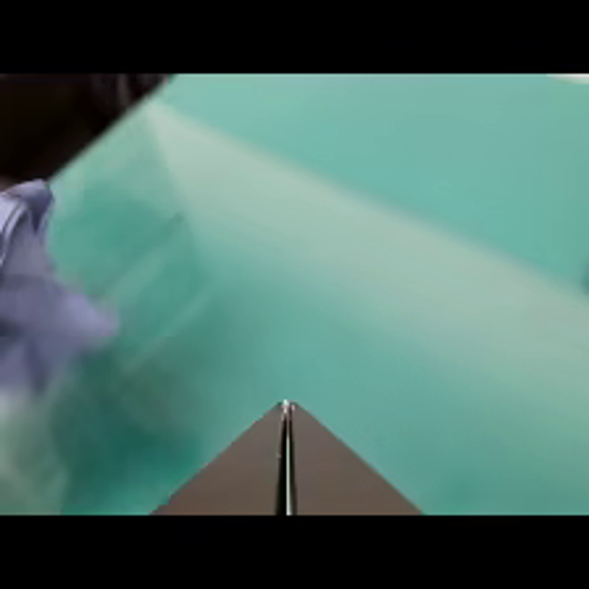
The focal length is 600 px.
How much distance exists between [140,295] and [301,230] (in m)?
0.196

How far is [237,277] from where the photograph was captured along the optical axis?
664 mm

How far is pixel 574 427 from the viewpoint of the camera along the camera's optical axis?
1.656 feet

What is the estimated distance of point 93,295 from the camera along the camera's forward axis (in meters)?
0.688

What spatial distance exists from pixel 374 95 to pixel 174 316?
1.340ft

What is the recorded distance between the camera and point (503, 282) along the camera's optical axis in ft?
1.953

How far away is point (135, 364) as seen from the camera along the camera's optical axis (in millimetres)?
621

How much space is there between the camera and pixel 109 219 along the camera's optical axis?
76.0cm

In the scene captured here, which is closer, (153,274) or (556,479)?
(556,479)

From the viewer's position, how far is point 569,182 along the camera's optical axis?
25.45 inches

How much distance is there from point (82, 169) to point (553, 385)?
2.106 feet

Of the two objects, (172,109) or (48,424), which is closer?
(48,424)

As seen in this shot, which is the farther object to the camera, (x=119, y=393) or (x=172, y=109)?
(x=172, y=109)

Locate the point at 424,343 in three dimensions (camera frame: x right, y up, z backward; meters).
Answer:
(0.161, -0.015, -0.574)

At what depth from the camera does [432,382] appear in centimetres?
55.0

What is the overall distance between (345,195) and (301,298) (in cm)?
15.3

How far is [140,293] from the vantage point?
676 millimetres

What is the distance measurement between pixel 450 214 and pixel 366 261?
10.9cm

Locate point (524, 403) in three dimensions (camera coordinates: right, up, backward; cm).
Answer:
(23.3, -6.6, -52.4)

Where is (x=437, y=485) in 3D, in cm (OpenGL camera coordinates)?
(14.9, -12.9, -49.3)

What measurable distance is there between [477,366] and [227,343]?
24.1 centimetres
